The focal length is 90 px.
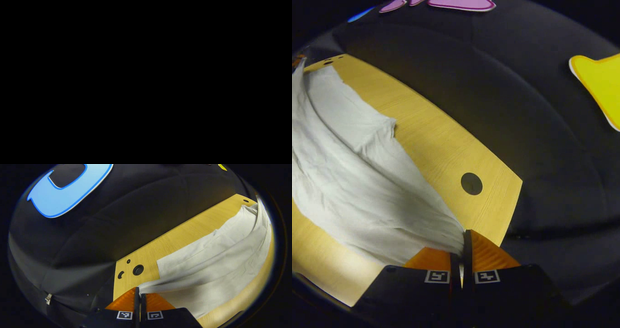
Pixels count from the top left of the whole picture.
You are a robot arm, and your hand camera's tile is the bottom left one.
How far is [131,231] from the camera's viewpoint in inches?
12.80

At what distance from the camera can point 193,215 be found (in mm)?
338

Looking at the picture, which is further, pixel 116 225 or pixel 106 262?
pixel 106 262

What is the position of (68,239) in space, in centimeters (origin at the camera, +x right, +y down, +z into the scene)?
(-29.6, -3.1, 24.4)

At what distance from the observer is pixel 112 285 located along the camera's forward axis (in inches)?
17.77

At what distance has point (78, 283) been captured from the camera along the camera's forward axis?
1.145ft

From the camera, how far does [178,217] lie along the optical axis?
32.7 centimetres

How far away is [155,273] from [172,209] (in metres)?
0.268

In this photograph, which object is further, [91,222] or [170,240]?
[170,240]

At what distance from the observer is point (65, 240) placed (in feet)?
0.790

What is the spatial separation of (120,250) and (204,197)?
462 mm

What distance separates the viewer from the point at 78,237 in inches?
10.15

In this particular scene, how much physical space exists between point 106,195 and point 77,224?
0.469 ft

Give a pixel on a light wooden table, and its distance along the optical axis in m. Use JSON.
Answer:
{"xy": [174, 240], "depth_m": 0.367}

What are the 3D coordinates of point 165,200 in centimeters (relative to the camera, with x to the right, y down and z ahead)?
(6.7, -17.0, 25.4)

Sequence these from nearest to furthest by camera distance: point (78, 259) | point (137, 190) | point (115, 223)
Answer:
point (137, 190) < point (115, 223) < point (78, 259)

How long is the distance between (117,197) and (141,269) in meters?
0.308

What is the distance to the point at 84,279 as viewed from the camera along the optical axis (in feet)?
1.208
